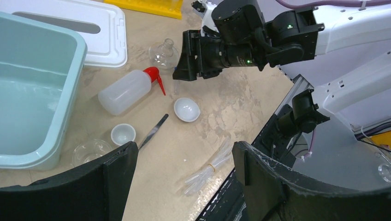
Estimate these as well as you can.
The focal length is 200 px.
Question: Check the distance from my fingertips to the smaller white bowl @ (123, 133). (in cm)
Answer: 27.4 cm

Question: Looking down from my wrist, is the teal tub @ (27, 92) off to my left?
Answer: Yes

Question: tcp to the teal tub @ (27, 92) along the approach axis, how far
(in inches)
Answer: 7.8 in

